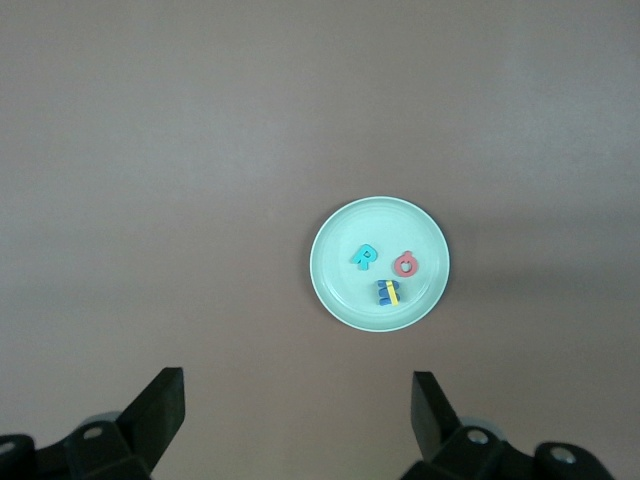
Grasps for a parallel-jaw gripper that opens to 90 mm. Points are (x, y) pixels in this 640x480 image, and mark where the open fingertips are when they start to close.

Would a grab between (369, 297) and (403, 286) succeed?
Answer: Yes

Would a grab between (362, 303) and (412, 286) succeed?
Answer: Yes

